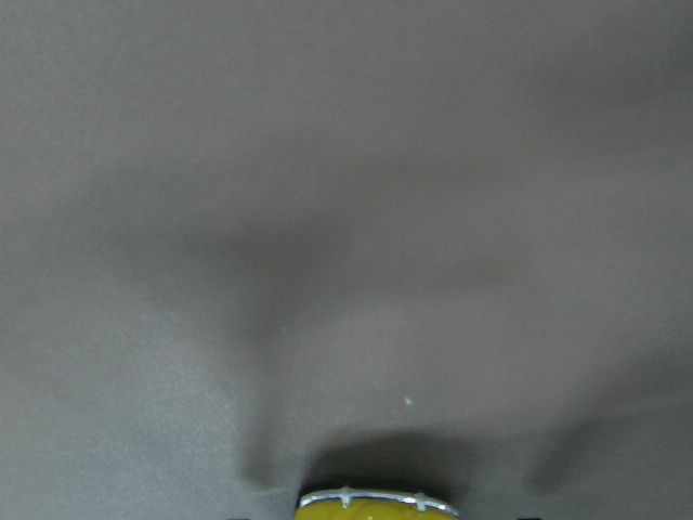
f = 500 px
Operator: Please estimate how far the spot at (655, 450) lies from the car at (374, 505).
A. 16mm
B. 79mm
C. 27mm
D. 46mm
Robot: B
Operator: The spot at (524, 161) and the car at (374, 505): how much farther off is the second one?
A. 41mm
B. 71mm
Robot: A
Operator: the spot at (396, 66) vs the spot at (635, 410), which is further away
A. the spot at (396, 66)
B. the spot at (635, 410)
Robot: B
